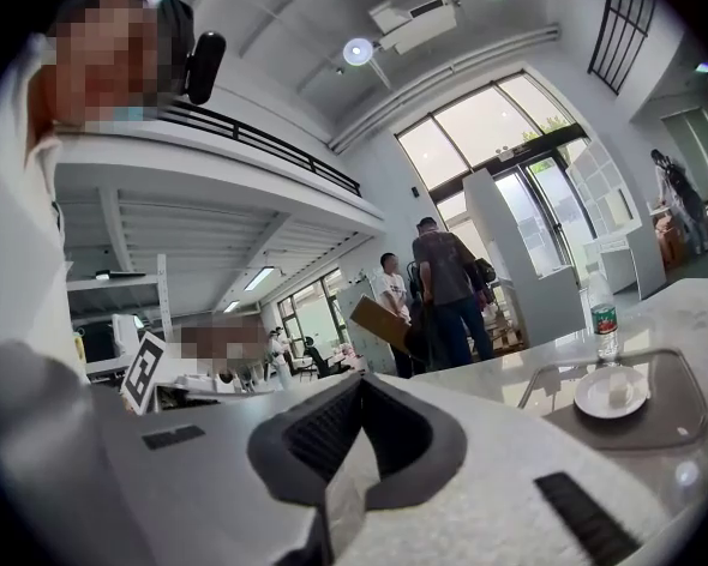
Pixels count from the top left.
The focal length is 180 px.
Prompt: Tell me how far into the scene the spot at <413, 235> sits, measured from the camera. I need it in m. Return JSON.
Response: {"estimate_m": 3.17}

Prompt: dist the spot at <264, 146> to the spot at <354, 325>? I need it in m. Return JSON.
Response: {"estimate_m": 3.43}

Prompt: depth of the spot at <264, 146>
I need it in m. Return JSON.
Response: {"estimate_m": 2.14}

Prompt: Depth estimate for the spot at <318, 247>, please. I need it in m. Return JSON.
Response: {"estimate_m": 3.88}

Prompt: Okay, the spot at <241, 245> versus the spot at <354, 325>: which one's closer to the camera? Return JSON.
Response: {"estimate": "spot at <241, 245>"}

